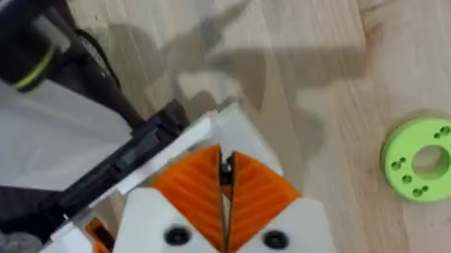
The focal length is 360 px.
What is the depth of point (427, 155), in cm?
38.1
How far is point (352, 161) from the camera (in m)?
0.393
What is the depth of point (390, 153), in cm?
36.8
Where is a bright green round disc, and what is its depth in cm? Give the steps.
Pixel: (429, 183)
Edges: (428, 118), (428, 201)
Size in the image = 201 - 118 = 83 px
Actual size ≈ 8.8 cm
Distance from the camera = focal length · actual size / size in the image = 360 · 8.8 / 83 = 38.2 cm
